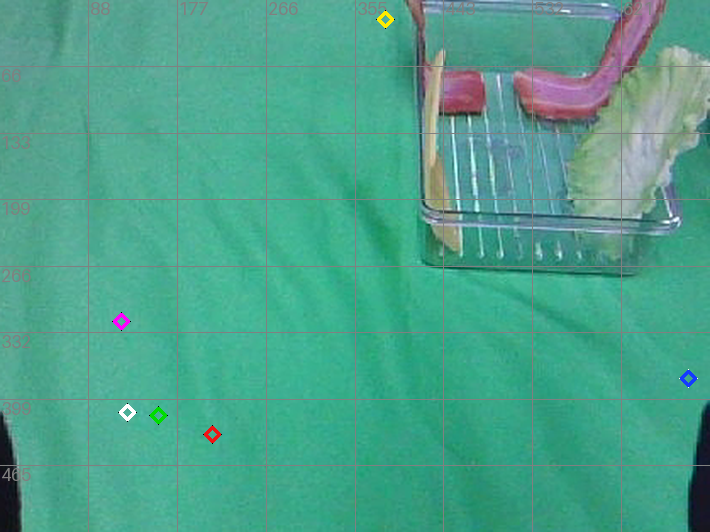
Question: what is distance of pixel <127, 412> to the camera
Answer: About 39.9 cm.

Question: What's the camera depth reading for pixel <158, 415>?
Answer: About 39.8 cm.

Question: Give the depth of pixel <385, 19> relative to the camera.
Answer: About 59.9 cm.

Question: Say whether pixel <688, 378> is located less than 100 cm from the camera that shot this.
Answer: Yes.

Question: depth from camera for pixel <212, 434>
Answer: About 39.4 cm.

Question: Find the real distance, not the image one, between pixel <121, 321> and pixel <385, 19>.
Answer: About 30.1 cm.

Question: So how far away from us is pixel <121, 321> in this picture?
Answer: About 43.1 cm.

